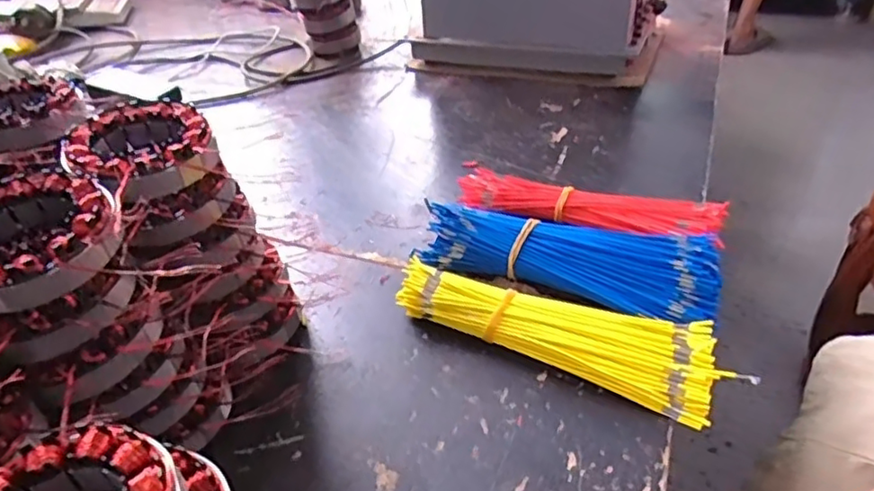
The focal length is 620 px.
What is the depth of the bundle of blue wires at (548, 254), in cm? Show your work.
Endpoints: (413, 252), (720, 293)
True size ~ 26.3 cm
Size in the image = sqrt((720 - 413)**2 + (293 - 252)**2) = 310 px
Distance from the camera = focal length * true size / size in the image = 620 * 26.3 / 310 = 52.6 cm
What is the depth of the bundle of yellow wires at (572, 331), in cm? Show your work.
Endpoints: (416, 256), (729, 377)
True size ~ 25.5 cm
Size in the image = sqrt((729 - 416)**2 + (377 - 256)**2) = 336 px
Distance from the camera = focal length * true size / size in the image = 620 * 25.5 / 336 = 47.1 cm
